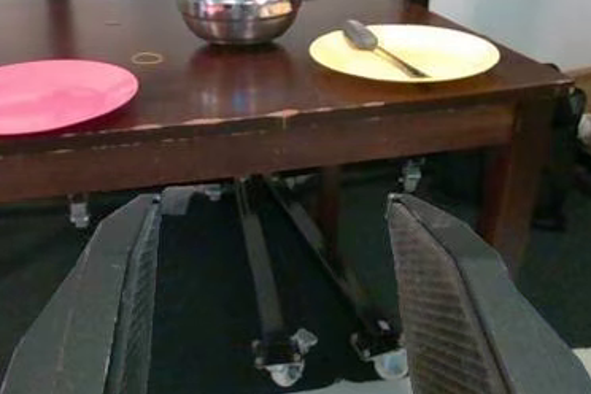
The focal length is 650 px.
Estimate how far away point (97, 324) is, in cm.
7.5
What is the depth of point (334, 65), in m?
0.688
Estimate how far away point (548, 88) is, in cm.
64.4
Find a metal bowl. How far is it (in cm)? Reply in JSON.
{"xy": [240, 10], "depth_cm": 75.4}
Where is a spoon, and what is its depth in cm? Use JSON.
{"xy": [359, 35], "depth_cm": 75.1}
